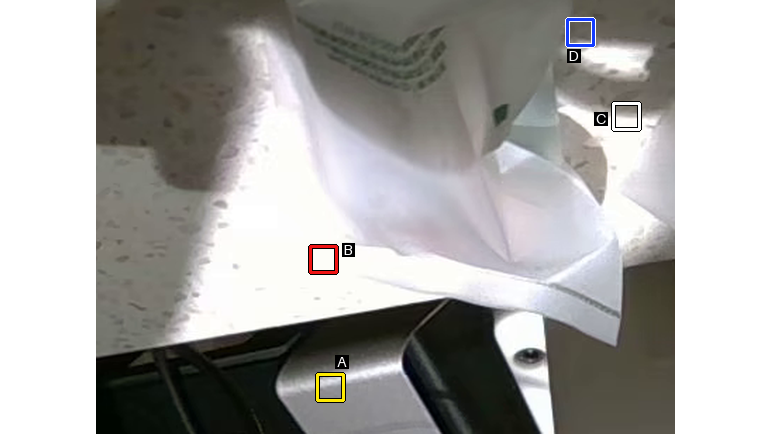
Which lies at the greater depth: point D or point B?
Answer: point B
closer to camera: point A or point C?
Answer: point C
